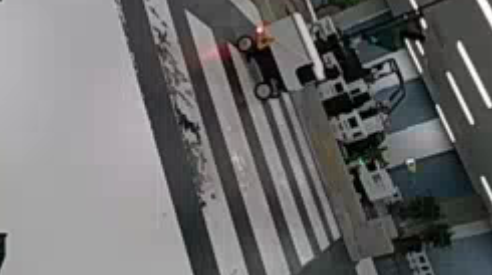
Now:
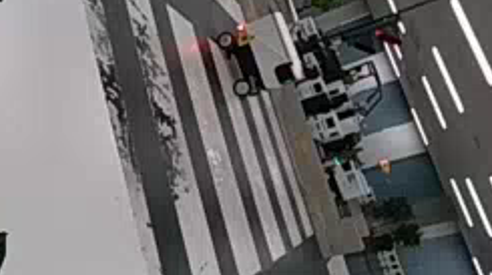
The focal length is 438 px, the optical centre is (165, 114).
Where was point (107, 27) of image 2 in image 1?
[129, 35]
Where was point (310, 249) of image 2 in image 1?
[338, 252]
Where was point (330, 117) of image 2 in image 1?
[352, 117]
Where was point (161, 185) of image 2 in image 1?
[188, 193]
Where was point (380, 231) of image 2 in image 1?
[408, 232]
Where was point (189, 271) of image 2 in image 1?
out of view
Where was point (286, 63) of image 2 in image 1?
[307, 64]
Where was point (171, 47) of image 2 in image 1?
[192, 53]
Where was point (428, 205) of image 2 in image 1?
[458, 204]
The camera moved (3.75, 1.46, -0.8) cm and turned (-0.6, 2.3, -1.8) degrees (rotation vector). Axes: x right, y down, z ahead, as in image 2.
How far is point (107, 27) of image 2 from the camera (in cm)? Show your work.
In image 1: (129, 35)
Lens distortion: small
Corrected for the turn = (129, 35) rotated by (0.6, -2.3, 1.8) degrees = (114, 29)
Shift in x = 114 - 107 = 7 px, too small to triangulate
Depth by eye ~ 251.5 cm
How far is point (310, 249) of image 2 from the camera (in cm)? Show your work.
In image 1: (338, 252)
Lens distortion: small
Corrected for the turn = (338, 252) rotated by (0.6, -2.3, 1.8) degrees = (313, 250)
Shift in x = 313 - 310 = 3 px, too small to triangulate
Depth by eye ~ 540.8 cm
